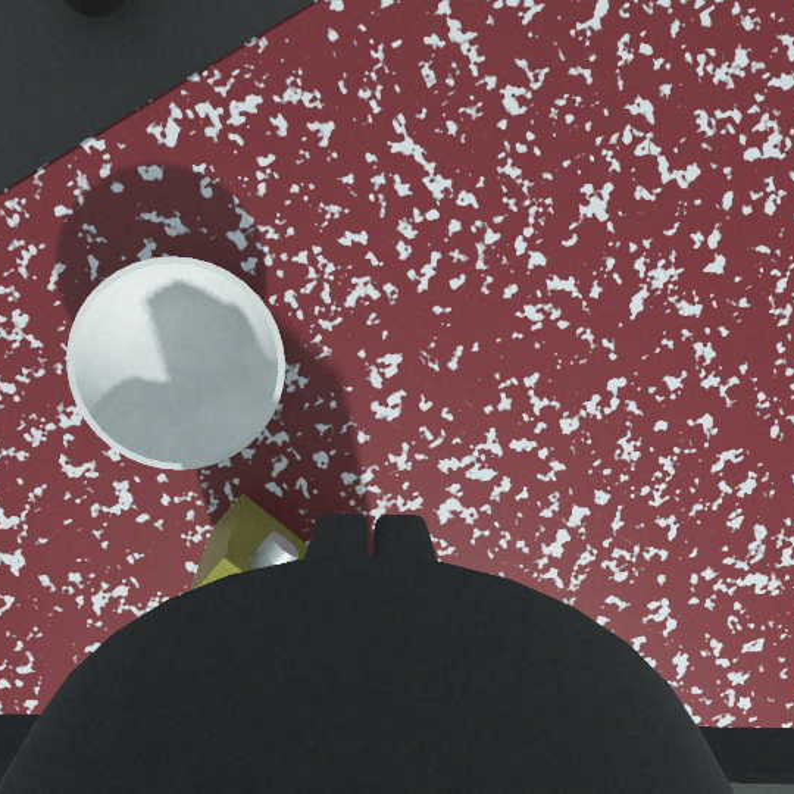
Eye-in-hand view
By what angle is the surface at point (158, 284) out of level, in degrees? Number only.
50

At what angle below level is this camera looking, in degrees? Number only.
78

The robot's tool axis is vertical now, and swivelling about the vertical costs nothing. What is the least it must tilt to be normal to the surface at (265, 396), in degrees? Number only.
60

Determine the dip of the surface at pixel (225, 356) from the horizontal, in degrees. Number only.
0

